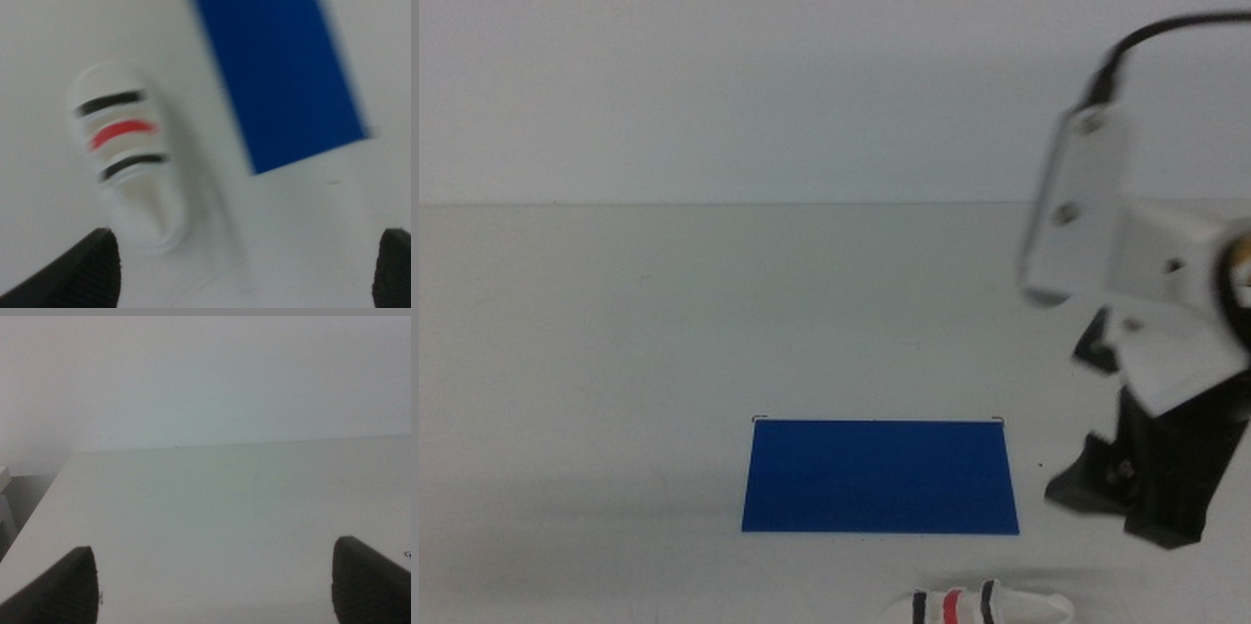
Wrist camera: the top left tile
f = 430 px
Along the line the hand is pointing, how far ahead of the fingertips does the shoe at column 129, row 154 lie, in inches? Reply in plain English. The along-axis distance from the fingertips to the shoe at column 129, row 154 works out to 4.8 in.
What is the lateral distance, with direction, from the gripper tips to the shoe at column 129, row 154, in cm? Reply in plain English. The lateral move that lines the hand up with the shoe at column 129, row 154 is 6.0 cm left.
